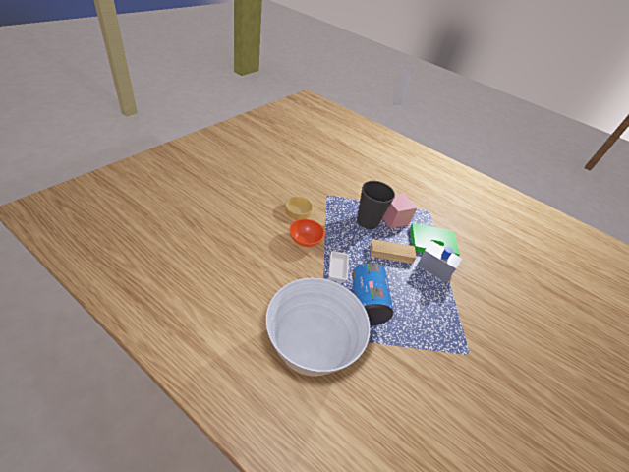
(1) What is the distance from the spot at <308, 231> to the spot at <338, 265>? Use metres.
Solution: 0.122
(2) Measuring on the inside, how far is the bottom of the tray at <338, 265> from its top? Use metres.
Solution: 0.008
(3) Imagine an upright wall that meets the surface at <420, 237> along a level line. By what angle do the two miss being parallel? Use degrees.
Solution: 89
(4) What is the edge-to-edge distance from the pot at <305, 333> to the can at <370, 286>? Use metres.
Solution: 0.014
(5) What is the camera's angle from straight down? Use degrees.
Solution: 45
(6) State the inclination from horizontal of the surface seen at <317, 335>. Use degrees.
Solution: 0
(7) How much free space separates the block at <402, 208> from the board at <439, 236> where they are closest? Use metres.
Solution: 0.010
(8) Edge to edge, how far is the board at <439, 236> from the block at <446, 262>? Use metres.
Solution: 0.012
